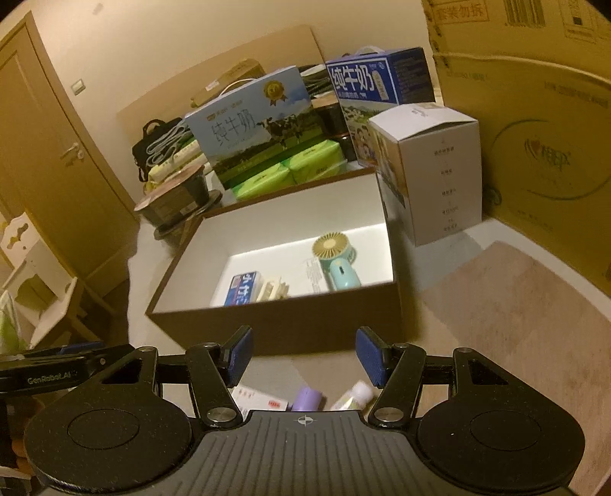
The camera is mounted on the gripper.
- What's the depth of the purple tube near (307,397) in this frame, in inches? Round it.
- Roughly 12 inches from the viewpoint.
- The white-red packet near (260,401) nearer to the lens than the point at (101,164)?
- Yes
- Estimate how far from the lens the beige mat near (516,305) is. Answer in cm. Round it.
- About 29 centimeters.
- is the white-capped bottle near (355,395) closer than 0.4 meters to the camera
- Yes
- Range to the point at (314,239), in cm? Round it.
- I'd estimate 54 centimeters.
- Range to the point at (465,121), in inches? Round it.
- It's roughly 12 inches from the lens.
